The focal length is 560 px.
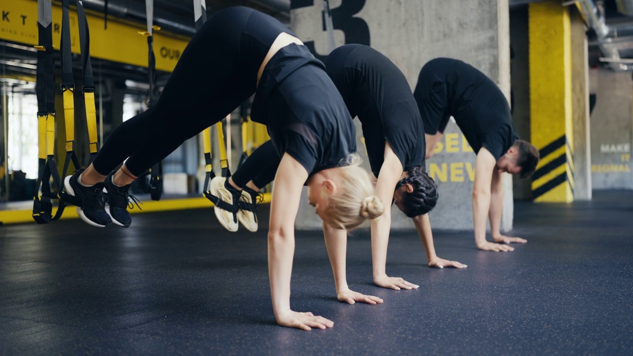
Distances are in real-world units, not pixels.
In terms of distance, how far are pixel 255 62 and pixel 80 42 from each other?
1.03 metres

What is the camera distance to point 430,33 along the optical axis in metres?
5.11

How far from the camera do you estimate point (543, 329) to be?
180 centimetres

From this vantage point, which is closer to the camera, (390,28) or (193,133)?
(193,133)

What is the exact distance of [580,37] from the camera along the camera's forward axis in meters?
9.99

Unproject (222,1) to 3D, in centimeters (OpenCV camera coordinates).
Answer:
(-144, -270, 848)

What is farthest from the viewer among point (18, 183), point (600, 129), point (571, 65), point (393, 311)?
point (600, 129)

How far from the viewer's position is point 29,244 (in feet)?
15.0

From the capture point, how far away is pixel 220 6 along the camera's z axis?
343 inches

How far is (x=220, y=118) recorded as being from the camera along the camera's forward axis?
2240mm

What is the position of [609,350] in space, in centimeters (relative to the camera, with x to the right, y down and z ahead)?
(82, 49, 156)

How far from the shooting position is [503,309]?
209cm

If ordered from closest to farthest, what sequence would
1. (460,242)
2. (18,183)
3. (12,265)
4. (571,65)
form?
(12,265)
(460,242)
(18,183)
(571,65)

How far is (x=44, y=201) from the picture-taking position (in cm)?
246

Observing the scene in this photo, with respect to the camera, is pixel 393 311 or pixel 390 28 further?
pixel 390 28

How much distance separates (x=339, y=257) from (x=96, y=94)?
7573 mm

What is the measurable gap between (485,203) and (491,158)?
30 centimetres

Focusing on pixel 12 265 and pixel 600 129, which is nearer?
pixel 12 265

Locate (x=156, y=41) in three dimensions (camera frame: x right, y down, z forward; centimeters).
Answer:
(-259, -221, 899)

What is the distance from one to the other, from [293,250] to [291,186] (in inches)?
8.9

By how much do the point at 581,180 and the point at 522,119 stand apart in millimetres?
1746

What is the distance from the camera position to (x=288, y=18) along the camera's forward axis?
898 cm

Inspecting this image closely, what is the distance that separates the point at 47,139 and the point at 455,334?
1.90 m
